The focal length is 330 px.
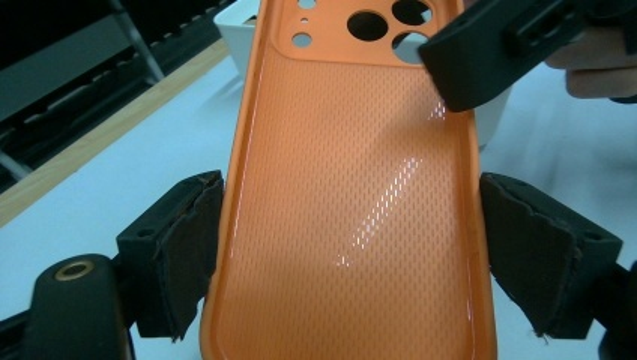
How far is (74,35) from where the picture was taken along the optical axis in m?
1.385

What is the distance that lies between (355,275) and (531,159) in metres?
0.242

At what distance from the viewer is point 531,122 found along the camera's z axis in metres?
0.289

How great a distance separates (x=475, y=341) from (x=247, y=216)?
0.068 meters

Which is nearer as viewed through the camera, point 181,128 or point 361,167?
point 361,167

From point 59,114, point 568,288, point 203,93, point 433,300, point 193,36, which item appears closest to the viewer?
point 568,288

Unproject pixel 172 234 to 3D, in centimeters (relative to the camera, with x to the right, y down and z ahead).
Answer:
(-2.9, 1.1, 6.5)

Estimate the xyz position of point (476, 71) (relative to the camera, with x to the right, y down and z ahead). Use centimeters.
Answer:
(4.0, -2.8, 8.2)

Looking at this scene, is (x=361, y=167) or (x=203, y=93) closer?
(x=361, y=167)

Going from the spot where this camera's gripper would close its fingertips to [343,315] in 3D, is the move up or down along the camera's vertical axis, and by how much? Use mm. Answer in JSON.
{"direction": "down", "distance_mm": 28}

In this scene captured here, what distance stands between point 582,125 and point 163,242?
0.340 m

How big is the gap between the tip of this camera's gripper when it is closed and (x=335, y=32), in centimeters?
6.1

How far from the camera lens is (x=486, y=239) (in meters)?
0.086

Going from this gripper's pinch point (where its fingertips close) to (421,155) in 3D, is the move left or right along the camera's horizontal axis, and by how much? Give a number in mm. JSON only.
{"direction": "right", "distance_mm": 22}

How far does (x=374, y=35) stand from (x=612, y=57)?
0.103m

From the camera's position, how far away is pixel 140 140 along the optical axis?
37.3 centimetres

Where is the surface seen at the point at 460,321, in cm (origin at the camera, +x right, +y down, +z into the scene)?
(3.6, 3.6, 8.3)

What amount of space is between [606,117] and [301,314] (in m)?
0.330

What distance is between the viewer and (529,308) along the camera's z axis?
0.234ft

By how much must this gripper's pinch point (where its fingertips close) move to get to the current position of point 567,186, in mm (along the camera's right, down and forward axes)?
(175, -3, 127)

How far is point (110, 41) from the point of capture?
59.46 inches

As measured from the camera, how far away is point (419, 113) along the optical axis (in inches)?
4.10

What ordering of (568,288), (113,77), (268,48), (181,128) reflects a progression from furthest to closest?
(113,77), (181,128), (268,48), (568,288)

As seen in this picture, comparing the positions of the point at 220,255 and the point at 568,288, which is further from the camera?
the point at 220,255

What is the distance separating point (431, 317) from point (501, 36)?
0.249ft

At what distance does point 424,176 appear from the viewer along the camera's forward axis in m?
0.097

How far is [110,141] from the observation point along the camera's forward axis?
0.418m
